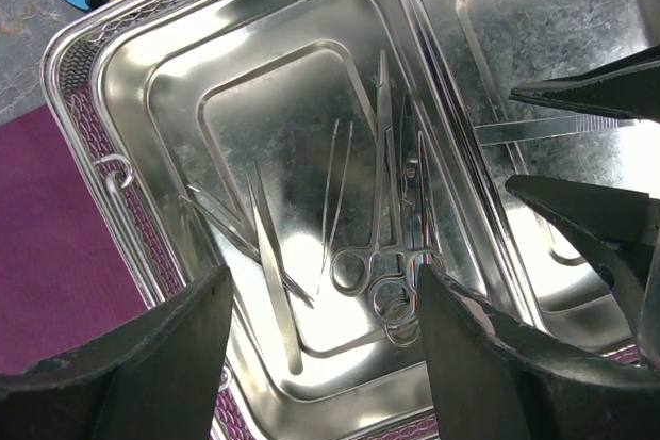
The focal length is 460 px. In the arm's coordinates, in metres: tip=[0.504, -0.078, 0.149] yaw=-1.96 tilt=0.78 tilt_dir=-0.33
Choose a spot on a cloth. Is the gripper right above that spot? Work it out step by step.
Cloth: at (3, 284)
Where the gripper would land: (335, 227)
Gap right in the picture ≈ -0.211 m
Gap up in the picture ≈ -0.038 m
Picture right, in the arm's axes = (cos(yaw), sin(yaw)) = (cos(-1.96), sin(-1.96)) = (-0.379, -0.925)
Picture up, in the arm's axes = (-sin(yaw), cos(yaw)) = (0.925, -0.379)
Move = gap right × picture right + gap up × picture up = -0.211 × (-0.379, -0.925) + (-0.038) × (0.925, -0.379) = (0.045, 0.210) m
New position = tip + move = (0.504, -0.078) + (0.045, 0.210) = (0.549, 0.132) m
Distance to move = √(0.045² + 0.210²) = 0.215 m
Lined up (within 0.02 m)? 0.215 ≥ 0.02, so no
